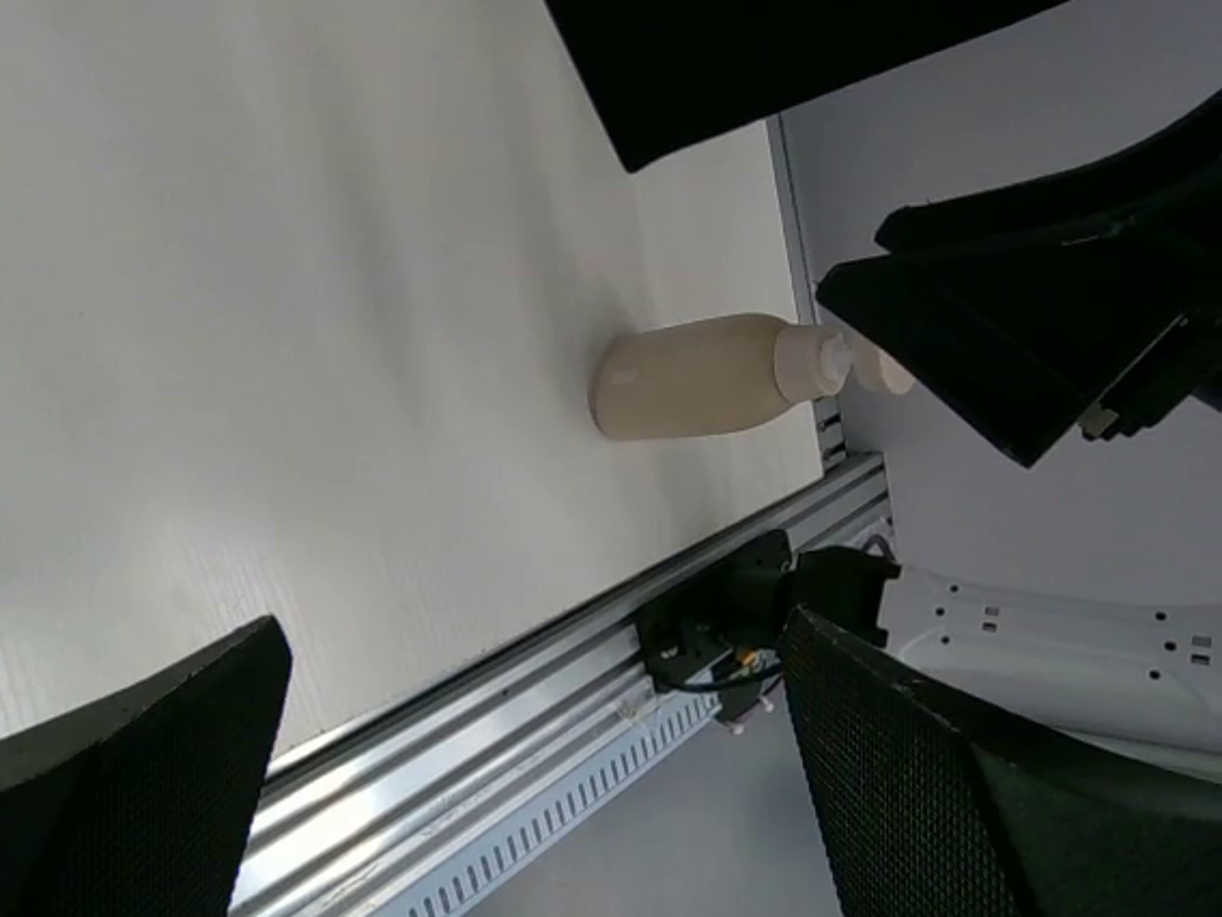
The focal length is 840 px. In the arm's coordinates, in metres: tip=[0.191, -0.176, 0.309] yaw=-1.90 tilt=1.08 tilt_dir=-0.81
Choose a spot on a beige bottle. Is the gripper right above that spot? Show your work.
Beige bottle: at (721, 375)
Where the gripper would land: (93, 573)
Gap right in the picture ~ 0.329 m
Gap up in the picture ~ 0.116 m
Picture right, in the arm's axes = (cos(yaw), sin(yaw)) = (cos(-1.90), sin(-1.90)) = (-0.323, -0.946)
Picture up, in the arm's axes = (-sin(yaw), cos(yaw)) = (0.946, -0.323)
Move = gap right * picture right + gap up * picture up = 0.329 * (-0.323, -0.946) + 0.116 * (0.946, -0.323) = (0.003, -0.349) m
Goal = tip + move = (0.191, -0.176) + (0.003, -0.349) = (0.194, -0.525) m
Distance to move = sqrt(0.003**2 + (-0.349)**2) = 0.349 m
Lined up (within 0.02 m)? 0.349 >= 0.02, so no
